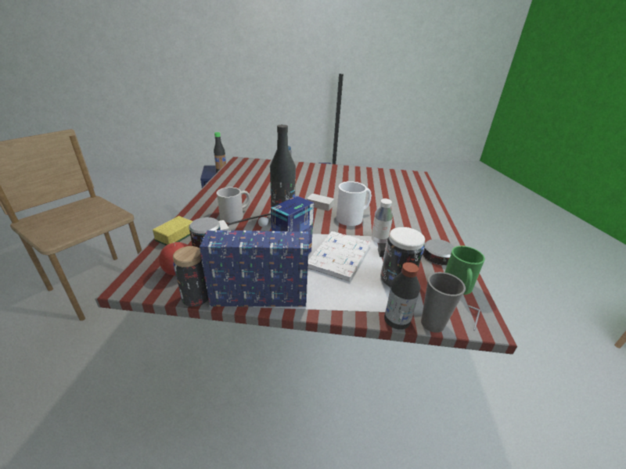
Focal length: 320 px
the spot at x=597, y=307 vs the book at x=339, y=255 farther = the spot at x=597, y=307
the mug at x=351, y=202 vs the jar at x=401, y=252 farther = the mug
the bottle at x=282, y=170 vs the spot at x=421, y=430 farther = the spot at x=421, y=430
